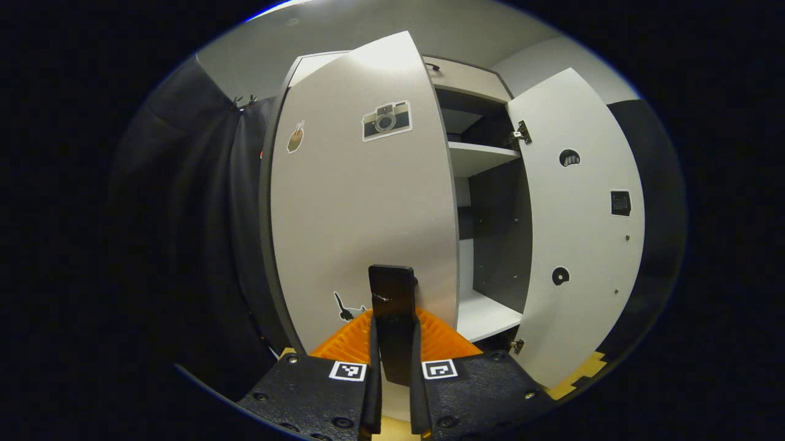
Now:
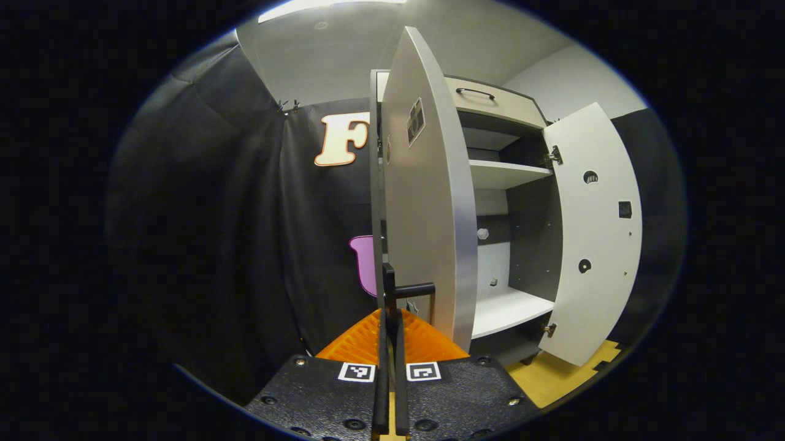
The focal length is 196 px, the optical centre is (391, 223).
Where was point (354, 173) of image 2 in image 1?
hidden
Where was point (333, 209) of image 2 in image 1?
hidden
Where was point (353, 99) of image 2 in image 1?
hidden
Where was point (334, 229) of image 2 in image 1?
hidden
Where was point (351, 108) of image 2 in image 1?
hidden
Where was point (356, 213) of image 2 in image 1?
hidden
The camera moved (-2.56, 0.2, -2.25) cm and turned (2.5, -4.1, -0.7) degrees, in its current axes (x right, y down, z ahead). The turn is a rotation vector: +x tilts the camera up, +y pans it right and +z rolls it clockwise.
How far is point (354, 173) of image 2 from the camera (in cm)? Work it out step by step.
In image 1: hidden, so can't triangulate
Estimated depth ≈ 69.0 cm
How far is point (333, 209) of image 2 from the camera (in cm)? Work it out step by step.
In image 1: hidden, so can't triangulate
Estimated depth ≈ 68.8 cm
